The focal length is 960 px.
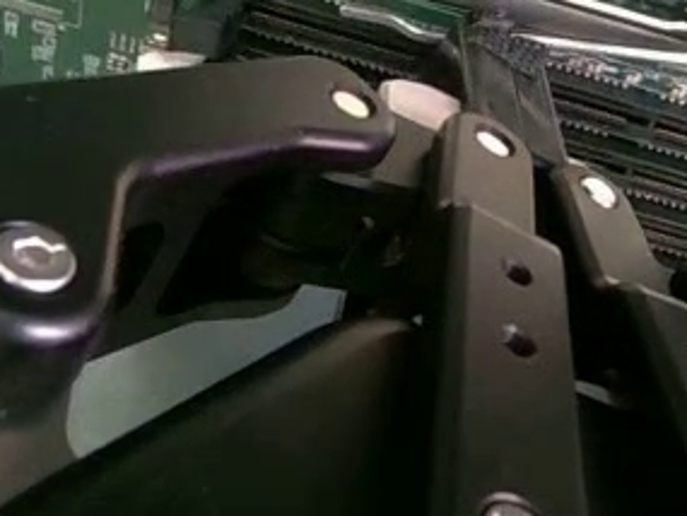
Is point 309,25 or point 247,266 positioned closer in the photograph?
point 247,266

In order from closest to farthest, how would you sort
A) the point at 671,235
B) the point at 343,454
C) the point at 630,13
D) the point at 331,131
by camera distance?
1. the point at 343,454
2. the point at 331,131
3. the point at 630,13
4. the point at 671,235

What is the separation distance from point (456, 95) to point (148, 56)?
51mm

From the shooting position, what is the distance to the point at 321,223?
11.4 cm

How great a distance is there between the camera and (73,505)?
0.214 ft

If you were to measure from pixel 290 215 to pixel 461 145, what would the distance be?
2.3 centimetres

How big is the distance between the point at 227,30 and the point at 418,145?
0.143 ft

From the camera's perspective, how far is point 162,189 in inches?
3.68

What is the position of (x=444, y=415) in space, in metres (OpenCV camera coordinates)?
(0.008, 0.012, 0.075)

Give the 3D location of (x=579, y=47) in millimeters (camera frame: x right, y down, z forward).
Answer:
(38, -34, 150)

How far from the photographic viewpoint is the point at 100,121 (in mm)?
93

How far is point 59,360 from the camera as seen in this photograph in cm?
7.4

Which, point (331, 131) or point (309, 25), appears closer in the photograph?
point (331, 131)

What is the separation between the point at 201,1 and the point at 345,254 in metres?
0.055

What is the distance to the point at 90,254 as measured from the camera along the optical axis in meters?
0.079

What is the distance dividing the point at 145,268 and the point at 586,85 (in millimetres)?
87

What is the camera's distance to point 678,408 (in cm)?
8.8

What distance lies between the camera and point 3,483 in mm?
72

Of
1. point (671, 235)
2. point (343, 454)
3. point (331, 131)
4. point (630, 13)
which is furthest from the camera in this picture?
point (671, 235)

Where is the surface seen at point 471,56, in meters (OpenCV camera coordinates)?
(0.019, -0.030, 0.140)

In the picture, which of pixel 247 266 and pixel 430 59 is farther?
pixel 430 59

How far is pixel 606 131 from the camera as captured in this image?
0.160 metres
